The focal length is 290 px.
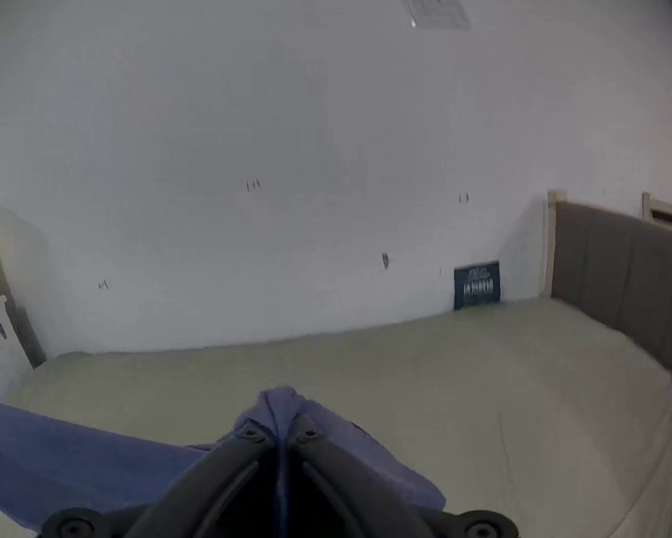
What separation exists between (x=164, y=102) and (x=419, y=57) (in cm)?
75.4

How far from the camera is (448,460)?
14.03 inches

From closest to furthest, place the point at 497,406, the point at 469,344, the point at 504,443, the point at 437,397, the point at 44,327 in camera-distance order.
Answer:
the point at 504,443 < the point at 497,406 < the point at 437,397 < the point at 469,344 < the point at 44,327

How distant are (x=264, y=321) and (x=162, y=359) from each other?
35.8 centimetres

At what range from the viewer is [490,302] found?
2.803 feet

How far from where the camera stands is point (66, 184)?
2.214 feet

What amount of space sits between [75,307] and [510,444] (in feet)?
4.505

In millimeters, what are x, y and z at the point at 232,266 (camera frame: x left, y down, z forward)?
(302, -8, 802)

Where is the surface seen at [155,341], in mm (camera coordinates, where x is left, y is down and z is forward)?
(626, 249, 847)

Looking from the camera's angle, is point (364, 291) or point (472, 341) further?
point (364, 291)

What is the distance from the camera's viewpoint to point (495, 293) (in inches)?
34.36

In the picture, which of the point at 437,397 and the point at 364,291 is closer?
the point at 437,397

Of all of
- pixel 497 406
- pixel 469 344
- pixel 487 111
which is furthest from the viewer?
pixel 487 111

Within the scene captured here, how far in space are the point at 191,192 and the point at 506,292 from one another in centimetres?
104.4

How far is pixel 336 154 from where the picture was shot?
745 mm

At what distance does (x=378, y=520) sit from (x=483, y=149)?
93.8cm

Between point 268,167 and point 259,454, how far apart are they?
29.93 inches

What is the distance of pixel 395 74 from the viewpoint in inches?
27.39

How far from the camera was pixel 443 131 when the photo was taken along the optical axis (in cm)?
74.5

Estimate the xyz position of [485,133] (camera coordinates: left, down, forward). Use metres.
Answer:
(-0.466, -0.408, 0.751)

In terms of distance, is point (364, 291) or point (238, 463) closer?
point (238, 463)

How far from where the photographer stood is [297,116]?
710 mm

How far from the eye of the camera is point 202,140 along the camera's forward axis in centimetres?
70.3
